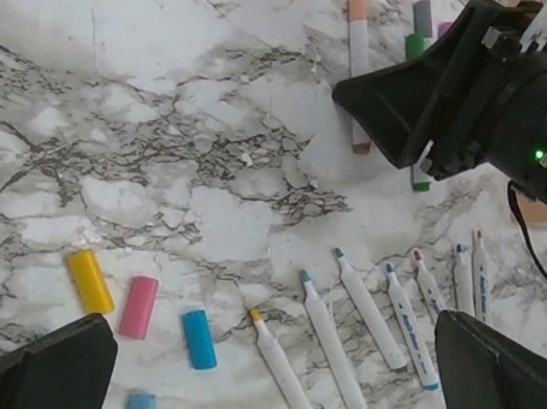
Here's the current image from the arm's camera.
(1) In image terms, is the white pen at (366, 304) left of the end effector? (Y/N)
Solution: N.
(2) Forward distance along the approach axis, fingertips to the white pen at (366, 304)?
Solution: 136 mm.
